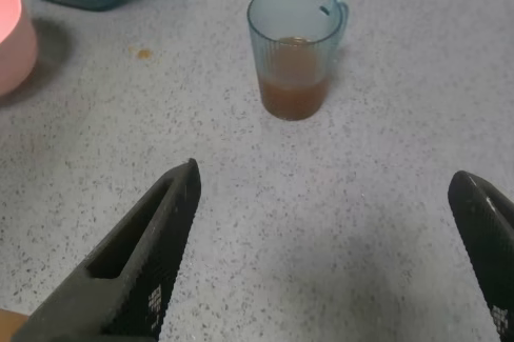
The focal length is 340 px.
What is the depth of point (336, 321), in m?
0.286
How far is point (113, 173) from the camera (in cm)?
34.4
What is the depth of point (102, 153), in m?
0.354
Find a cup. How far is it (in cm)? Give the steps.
Position in the image: (296, 58)
Edges: (254, 59), (334, 59)
Apparent span = 334 − 254 = 80 px
Actual span ≈ 7.5 cm
Distance from the camera = focal length × actual span ÷ apparent span = 340 × 7.5 ÷ 80 = 31.9 cm
